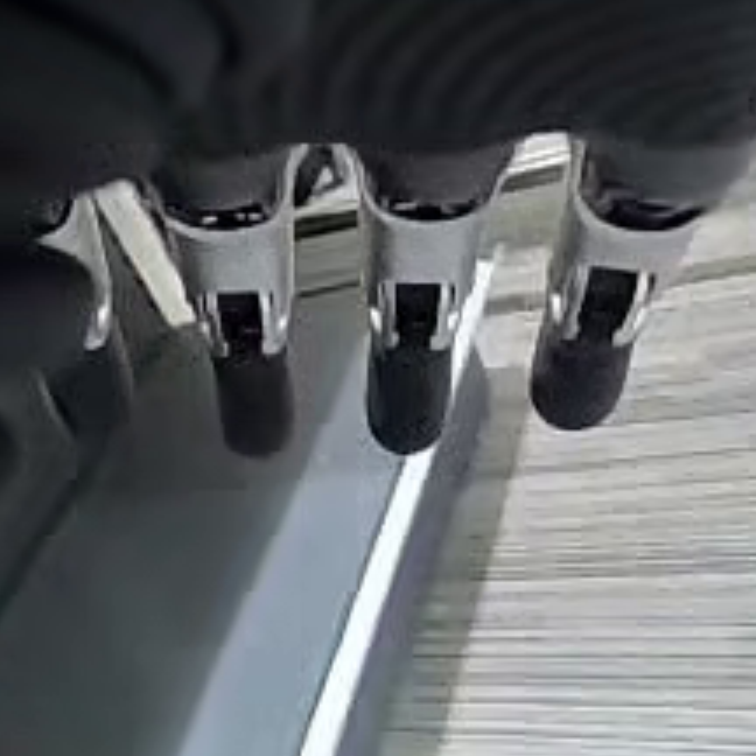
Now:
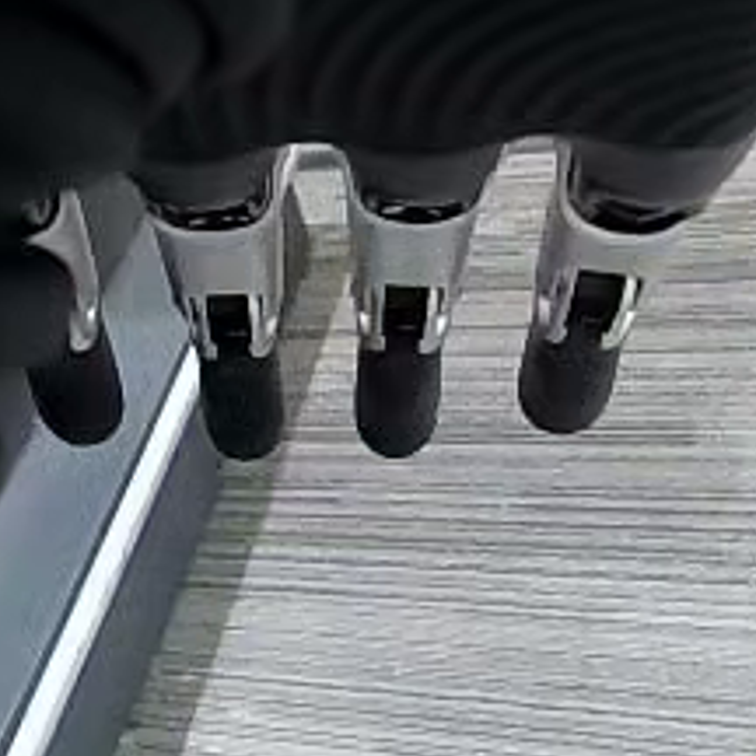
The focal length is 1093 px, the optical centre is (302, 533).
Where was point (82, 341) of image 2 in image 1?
on the gripper
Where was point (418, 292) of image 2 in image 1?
on the gripper
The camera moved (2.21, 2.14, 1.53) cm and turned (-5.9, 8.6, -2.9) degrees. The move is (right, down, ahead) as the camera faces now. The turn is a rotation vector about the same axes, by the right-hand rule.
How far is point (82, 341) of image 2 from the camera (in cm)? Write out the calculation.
Match in image 1: it moves with the camera, so can't triangulate
Estimated depth ≈ 17.5 cm
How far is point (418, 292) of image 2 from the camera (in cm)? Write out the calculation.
Match in image 1: it moves with the camera, so can't triangulate
Estimated depth ≈ 16.9 cm
